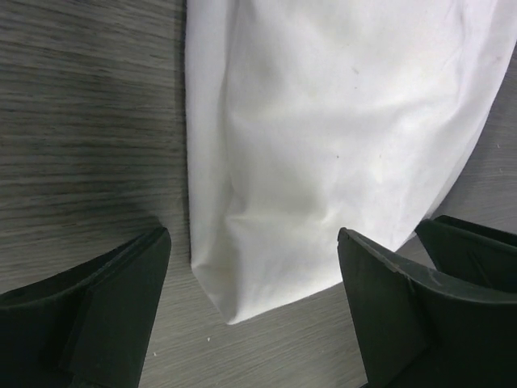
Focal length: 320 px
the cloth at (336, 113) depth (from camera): 15.1 cm.
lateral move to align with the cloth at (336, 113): Right: 4.1 cm.
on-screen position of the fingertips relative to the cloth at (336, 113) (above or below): Below.
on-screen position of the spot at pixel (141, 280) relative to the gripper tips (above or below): Below.
